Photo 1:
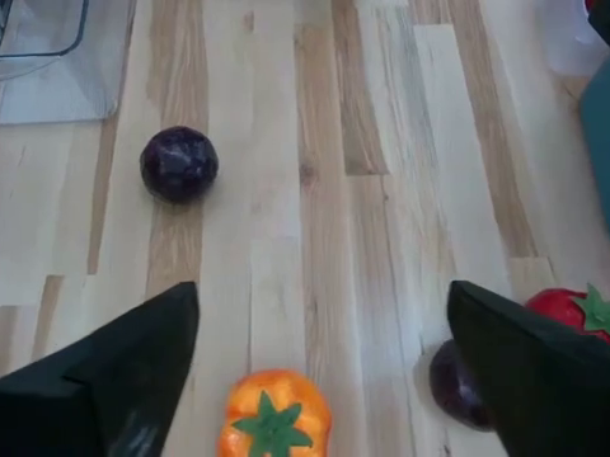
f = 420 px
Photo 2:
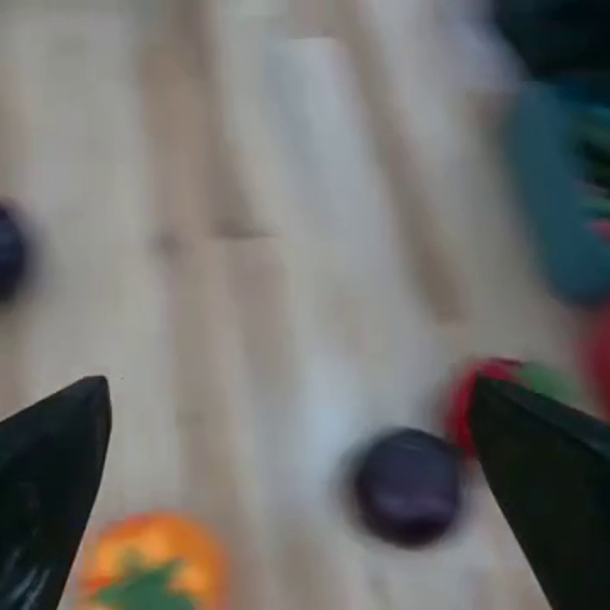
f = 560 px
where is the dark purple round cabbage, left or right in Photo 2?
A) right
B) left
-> A
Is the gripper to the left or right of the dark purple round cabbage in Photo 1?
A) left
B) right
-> B
